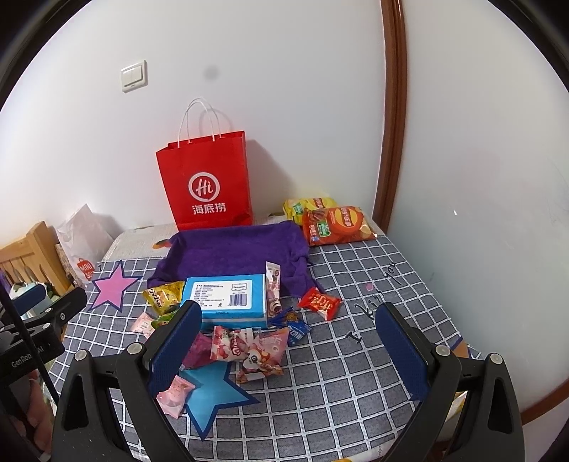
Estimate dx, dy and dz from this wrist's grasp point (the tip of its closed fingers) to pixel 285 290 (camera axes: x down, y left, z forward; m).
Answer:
(0.061, 0.008, 0.302)

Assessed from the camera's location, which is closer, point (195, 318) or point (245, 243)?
point (195, 318)

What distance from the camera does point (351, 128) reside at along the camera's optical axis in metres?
0.612

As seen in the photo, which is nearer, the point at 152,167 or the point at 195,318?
the point at 195,318

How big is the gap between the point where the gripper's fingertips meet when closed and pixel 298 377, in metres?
0.237

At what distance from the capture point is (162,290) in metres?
0.358

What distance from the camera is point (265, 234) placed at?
1.912 feet

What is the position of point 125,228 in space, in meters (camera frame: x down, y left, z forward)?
(-0.048, 0.611, 0.647)

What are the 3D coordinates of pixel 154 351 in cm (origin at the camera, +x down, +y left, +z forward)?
(4.2, 5.2, 6.5)

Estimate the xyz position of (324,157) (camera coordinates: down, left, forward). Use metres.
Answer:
(-0.269, -0.112, 0.657)

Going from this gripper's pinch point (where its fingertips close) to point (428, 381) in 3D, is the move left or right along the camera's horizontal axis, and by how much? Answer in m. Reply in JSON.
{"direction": "right", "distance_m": 0.048}

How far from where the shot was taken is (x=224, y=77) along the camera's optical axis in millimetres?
457

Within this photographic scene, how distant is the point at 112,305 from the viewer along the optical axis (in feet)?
1.248

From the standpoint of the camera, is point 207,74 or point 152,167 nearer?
point 207,74

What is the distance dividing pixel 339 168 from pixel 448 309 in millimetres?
566

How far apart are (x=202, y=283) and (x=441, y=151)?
0.659 metres

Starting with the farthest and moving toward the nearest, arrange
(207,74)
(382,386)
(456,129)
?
1. (207,74)
2. (456,129)
3. (382,386)

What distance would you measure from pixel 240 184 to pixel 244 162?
0.060 metres

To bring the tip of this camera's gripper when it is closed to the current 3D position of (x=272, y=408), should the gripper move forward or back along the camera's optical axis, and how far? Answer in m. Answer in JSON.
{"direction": "forward", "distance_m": 0.122}

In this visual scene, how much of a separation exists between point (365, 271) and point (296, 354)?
255 millimetres

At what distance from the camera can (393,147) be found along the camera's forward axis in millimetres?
627

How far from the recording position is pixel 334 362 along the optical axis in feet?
1.014

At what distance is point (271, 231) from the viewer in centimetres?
58.4

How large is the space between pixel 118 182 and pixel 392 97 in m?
0.940

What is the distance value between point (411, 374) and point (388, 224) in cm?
80.6

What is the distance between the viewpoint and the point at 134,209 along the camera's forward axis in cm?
62.0

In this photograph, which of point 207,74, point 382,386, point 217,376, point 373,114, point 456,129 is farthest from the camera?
point 373,114
